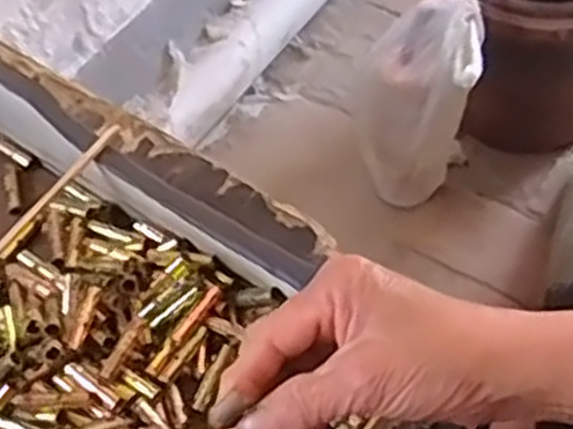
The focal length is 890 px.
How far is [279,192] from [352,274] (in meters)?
0.70

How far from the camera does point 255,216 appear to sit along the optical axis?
596 millimetres

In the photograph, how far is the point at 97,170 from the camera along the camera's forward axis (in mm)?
568

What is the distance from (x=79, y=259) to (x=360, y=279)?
0.23 meters

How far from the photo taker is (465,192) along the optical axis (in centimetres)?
106.0

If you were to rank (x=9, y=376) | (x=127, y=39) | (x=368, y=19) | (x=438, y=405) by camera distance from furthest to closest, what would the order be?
1. (x=368, y=19)
2. (x=127, y=39)
3. (x=9, y=376)
4. (x=438, y=405)

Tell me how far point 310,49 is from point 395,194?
294 mm

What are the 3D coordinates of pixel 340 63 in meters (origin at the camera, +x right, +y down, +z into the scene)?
(0.075, -0.209, 1.221)

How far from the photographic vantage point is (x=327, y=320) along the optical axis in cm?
38.2

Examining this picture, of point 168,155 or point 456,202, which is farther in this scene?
point 456,202

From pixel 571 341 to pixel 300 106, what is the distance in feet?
2.73

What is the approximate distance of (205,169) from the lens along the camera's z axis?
0.62 m

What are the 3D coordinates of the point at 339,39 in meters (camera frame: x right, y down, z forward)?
(0.075, -0.244, 1.236)

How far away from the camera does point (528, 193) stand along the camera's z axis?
1044 mm

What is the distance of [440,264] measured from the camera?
39.87 inches

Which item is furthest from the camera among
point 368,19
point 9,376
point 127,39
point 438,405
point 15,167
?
point 368,19

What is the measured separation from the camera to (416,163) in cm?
96.0

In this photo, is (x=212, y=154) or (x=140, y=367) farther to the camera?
(x=212, y=154)

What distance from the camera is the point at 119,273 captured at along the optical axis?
532 mm

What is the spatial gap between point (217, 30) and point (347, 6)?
0.22 meters

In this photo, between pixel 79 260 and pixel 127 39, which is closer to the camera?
pixel 79 260

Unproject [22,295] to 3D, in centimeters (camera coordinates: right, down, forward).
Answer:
(-15.8, 4.9, 54.9)

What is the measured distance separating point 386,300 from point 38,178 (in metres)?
0.33
